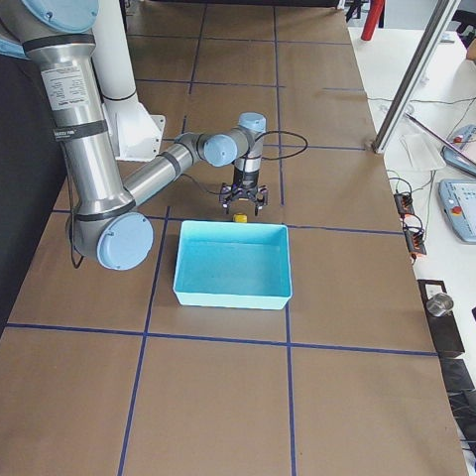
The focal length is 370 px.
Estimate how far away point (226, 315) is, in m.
1.055
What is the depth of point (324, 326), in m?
1.036
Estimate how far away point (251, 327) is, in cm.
103.3
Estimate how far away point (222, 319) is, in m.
1.047
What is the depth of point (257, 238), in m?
1.178
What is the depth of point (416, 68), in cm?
115.7
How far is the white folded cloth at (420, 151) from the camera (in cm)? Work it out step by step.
Physical size ≈ 17.5 cm
Edges: (399, 151), (442, 151)
Size in pixels = 442 − 399 = 43 px
Distance from the camera = focal length × physical size ÷ size in pixels = 370 × 17.5 ÷ 43 = 150.6 cm
